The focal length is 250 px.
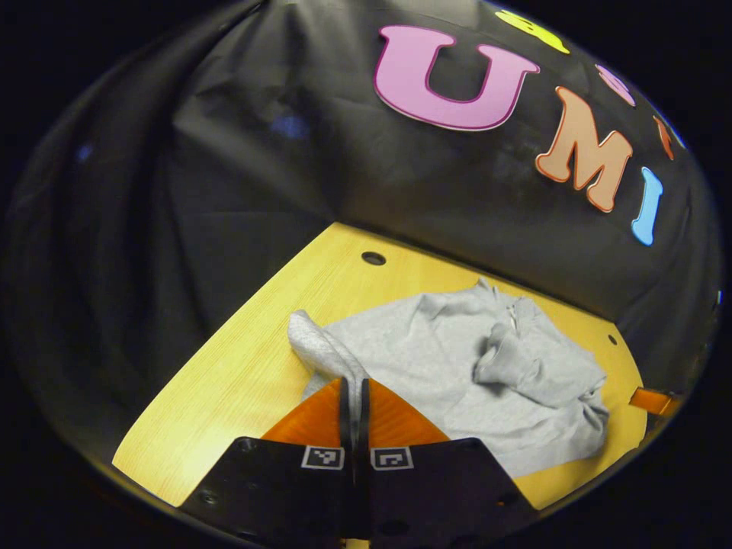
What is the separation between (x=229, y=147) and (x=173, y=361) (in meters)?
0.68

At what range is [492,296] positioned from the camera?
0.44m

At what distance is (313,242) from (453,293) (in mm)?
303

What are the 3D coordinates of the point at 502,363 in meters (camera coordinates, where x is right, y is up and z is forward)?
(0.173, -0.125, 0.253)

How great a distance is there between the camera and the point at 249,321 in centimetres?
28.0

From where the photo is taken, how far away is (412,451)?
2.53 inches

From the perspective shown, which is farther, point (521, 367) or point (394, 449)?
point (521, 367)

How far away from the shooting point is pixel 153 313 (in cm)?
43.3

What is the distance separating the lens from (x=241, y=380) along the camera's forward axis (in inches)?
8.19

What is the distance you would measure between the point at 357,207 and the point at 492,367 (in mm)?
457

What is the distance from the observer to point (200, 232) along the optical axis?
48.5 centimetres

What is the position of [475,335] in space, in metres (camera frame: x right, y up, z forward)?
(0.177, -0.110, 0.355)

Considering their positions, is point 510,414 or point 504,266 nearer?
point 510,414

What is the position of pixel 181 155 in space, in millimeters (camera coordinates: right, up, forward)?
(-386, 289, 342)

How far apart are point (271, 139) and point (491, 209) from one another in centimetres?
49.5

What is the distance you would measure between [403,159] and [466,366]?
0.44 metres

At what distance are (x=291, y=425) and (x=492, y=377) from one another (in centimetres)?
26.3

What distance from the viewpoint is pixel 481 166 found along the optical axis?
1.349 ft

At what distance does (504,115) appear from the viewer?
321 mm

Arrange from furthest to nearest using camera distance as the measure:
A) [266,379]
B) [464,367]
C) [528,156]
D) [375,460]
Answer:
[528,156] > [464,367] > [266,379] > [375,460]

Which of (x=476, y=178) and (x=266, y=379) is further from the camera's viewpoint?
(x=476, y=178)

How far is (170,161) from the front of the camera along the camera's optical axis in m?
0.34

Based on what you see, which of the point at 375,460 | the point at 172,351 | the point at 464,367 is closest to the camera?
the point at 375,460
